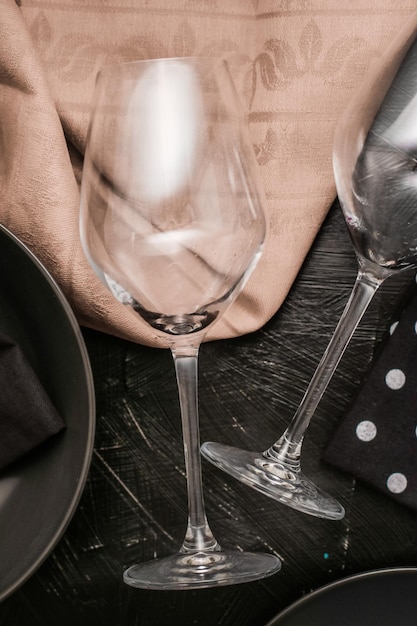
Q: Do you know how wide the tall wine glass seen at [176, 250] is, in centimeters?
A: About 7.3 centimeters, judging by the image.
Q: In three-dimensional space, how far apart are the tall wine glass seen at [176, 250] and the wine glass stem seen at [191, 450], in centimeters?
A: Somewhere around 9.8 centimeters.
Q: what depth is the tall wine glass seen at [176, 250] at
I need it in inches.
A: Approximately 18.8 inches.
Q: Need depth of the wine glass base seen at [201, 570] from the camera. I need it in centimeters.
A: That's 52.5 centimeters.
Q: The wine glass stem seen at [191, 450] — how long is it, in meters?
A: That's around 0.093 meters.
